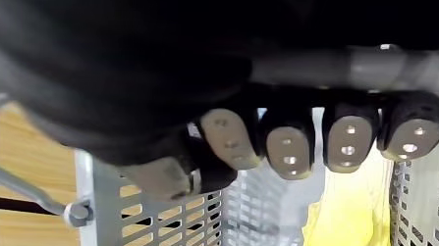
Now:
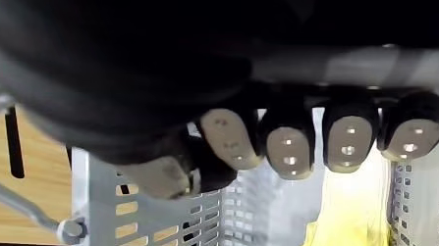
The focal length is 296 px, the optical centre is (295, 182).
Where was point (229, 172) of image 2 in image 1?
on the gripper
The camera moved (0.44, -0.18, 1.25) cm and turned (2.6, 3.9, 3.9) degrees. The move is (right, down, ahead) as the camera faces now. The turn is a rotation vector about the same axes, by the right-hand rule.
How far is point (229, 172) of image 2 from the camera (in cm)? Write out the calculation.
In image 1: it moves with the camera, so can't triangulate
Depth ≈ 9.9 cm
